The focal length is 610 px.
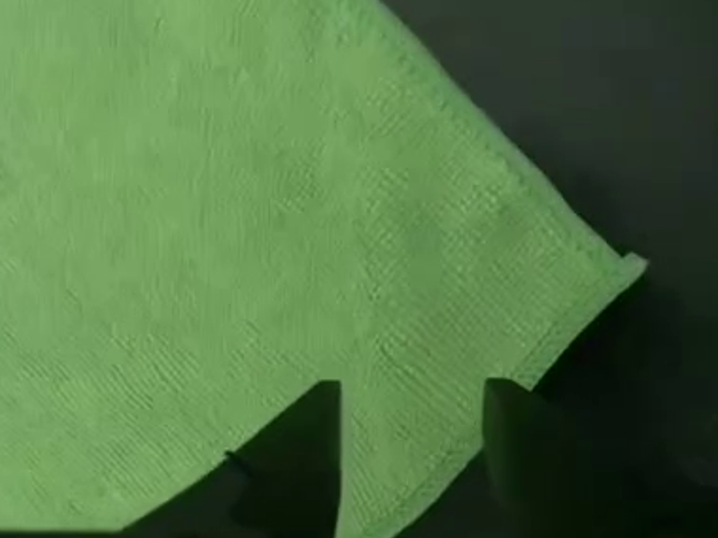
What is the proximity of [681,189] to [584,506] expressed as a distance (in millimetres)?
86

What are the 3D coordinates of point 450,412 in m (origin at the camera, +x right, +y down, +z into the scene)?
(0.022, 0.034, 0.145)

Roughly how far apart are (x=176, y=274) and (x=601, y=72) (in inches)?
4.35

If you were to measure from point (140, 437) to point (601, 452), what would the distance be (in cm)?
13.1

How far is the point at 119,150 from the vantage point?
159 mm

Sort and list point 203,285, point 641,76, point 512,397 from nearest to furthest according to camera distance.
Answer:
point 512,397, point 641,76, point 203,285

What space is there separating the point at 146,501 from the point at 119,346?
1.76 inches

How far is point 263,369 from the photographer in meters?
0.155

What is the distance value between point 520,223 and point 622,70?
3.7 cm

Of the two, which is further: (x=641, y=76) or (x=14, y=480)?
(x=14, y=480)

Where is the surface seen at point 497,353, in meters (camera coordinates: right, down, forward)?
(0.032, 0.020, 0.140)

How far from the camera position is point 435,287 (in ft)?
0.468

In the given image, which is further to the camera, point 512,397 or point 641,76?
point 641,76

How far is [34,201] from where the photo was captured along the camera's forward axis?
16.7cm

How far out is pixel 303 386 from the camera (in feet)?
0.502

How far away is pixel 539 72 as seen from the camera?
0.133 meters

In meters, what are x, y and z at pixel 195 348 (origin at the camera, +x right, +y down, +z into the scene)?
(-0.043, 0.021, 0.159)

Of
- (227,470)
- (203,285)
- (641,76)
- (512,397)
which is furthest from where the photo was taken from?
(203,285)

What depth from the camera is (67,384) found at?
0.559 ft

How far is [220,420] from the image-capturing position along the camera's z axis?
16.0 cm

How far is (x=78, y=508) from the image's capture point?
0.174 metres

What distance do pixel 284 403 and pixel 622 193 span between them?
93mm

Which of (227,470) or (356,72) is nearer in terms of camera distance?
(227,470)
